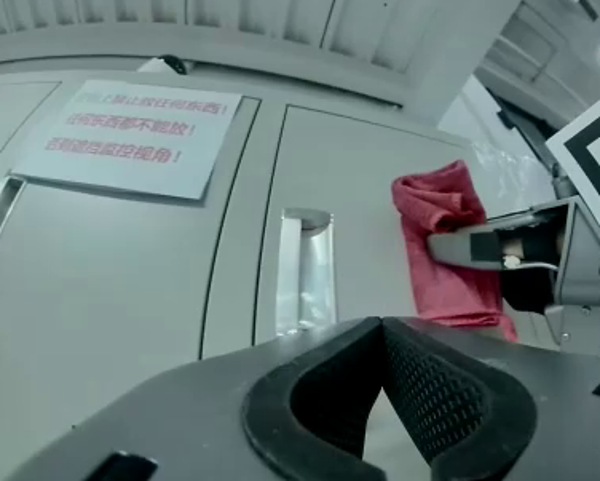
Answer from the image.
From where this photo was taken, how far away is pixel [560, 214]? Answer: Close to 7.6 cm.
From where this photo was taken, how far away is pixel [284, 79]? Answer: Close to 106.2 cm.
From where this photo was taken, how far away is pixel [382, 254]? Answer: Close to 19.5 cm.
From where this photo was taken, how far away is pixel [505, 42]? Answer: Close to 179.7 cm.
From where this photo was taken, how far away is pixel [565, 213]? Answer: Close to 7.3 cm.
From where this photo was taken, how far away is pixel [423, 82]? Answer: Close to 87.5 cm.
